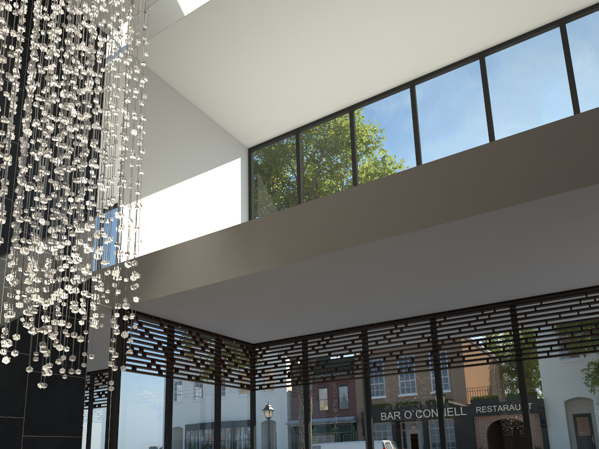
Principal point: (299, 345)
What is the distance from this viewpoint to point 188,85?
21.3ft

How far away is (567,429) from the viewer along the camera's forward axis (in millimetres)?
4946

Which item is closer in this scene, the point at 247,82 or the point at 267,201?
the point at 247,82

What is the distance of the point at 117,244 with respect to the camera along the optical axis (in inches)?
128

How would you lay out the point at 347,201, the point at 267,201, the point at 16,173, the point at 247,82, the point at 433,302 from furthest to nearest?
1. the point at 267,201
2. the point at 247,82
3. the point at 433,302
4. the point at 16,173
5. the point at 347,201

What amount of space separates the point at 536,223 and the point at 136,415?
13.5 ft

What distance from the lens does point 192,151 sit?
668 centimetres

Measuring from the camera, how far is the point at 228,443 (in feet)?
21.3

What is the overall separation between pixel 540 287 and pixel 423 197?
2.05 metres

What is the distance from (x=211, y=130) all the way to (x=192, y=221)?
156 cm

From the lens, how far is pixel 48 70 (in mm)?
3649

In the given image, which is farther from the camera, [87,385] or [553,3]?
[553,3]

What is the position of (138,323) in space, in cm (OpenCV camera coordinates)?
(-172, -24, 539)

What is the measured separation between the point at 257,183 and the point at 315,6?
105 inches

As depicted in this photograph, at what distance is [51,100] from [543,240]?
356 centimetres

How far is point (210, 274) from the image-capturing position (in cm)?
461

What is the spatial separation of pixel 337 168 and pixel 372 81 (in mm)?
1143

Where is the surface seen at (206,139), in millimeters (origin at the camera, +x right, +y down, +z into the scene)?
(-1282, -2853, 6976)

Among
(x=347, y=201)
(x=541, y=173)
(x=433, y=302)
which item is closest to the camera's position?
(x=541, y=173)

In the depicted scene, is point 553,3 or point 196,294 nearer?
point 196,294

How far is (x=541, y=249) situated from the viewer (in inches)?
158

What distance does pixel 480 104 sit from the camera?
5984 millimetres

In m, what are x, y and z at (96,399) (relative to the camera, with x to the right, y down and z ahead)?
(-1.97, 0.53, 4.91)
